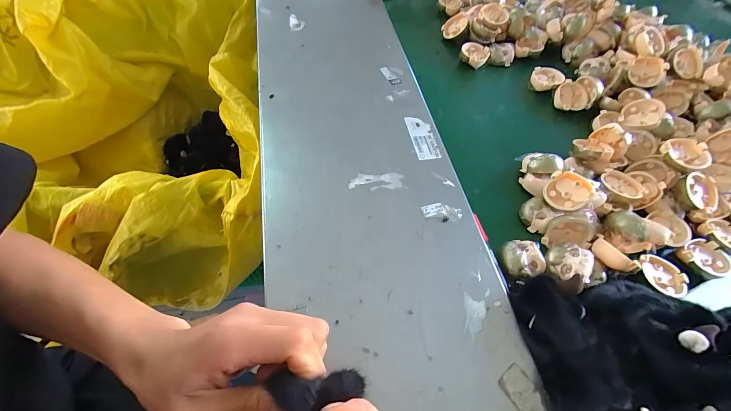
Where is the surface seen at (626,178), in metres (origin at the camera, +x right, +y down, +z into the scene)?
(0.336, -0.035, 0.416)

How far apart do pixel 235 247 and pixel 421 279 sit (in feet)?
1.16

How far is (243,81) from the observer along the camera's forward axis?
0.73 meters

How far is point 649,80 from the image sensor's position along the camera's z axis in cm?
49.6

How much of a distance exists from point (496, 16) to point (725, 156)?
15.46 inches

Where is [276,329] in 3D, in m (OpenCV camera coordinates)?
(-0.051, 0.071, 0.187)

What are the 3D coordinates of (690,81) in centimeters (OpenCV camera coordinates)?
(52.0, -19.8, 51.7)

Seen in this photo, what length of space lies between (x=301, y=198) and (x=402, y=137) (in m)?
0.17

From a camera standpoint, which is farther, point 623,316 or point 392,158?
point 392,158

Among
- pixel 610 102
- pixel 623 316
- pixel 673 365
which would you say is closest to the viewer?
pixel 673 365

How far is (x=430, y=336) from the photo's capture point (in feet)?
1.00

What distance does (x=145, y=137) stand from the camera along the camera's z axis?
84.3 centimetres

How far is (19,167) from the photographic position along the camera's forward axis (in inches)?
11.59

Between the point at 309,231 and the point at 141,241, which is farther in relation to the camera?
the point at 141,241

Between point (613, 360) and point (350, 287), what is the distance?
9.21 inches

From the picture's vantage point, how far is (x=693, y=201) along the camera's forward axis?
0.41 metres

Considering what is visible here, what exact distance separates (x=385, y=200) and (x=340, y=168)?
0.07 metres

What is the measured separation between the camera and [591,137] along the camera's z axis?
1.484 feet

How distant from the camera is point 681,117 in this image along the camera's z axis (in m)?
0.49

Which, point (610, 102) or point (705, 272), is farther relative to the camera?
point (610, 102)

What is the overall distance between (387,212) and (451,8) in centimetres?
51.0

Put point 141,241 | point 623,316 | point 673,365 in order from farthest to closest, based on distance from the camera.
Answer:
point 141,241
point 623,316
point 673,365

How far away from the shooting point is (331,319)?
1.013ft
